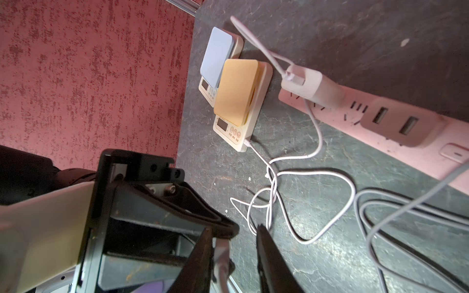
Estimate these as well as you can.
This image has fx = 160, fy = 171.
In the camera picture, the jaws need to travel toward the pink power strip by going up.
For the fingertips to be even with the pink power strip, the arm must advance 0.060 m.
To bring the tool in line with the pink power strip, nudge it right.
